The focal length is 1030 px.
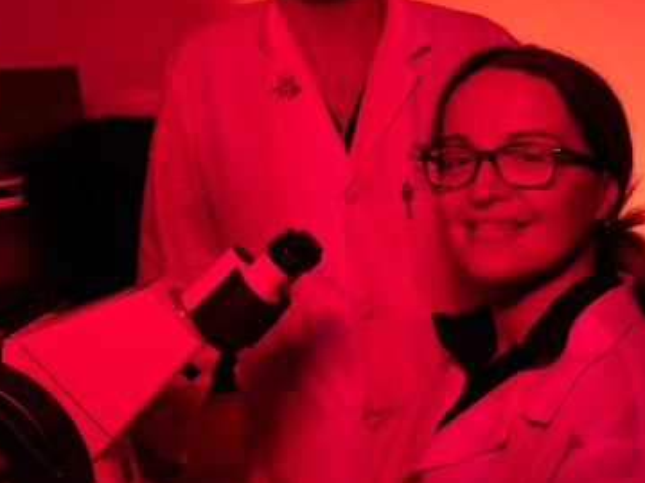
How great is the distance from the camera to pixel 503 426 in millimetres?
1109

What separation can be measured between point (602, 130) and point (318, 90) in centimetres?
77

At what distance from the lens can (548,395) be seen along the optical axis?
1071 mm

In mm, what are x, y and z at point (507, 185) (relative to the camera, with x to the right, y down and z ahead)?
(210, -63, 1167)

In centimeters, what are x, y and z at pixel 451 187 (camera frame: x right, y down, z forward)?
(15, -6, 122)

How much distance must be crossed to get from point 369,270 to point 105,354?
0.71 metres

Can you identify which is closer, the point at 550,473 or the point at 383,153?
the point at 550,473

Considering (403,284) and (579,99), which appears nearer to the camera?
(579,99)

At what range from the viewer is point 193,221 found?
1.90 meters

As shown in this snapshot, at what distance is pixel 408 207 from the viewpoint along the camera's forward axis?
1.79 metres

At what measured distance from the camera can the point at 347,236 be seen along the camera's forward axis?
1797mm

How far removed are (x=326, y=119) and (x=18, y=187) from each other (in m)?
0.73

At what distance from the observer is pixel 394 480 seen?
1356mm

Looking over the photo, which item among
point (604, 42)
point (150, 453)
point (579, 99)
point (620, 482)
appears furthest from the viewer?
point (604, 42)

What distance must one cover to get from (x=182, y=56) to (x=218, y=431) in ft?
2.57

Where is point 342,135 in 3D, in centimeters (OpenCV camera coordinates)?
(4, -19, 184)

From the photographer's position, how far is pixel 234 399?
233 cm

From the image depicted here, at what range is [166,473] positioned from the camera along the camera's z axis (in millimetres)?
1746

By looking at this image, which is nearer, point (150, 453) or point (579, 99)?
point (579, 99)

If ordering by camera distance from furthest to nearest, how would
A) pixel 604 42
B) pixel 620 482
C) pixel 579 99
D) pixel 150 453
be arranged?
pixel 604 42 > pixel 150 453 > pixel 579 99 > pixel 620 482

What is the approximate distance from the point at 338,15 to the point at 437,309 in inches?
22.3

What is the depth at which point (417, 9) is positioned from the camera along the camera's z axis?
1.91 m

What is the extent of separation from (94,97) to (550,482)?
1.87 metres
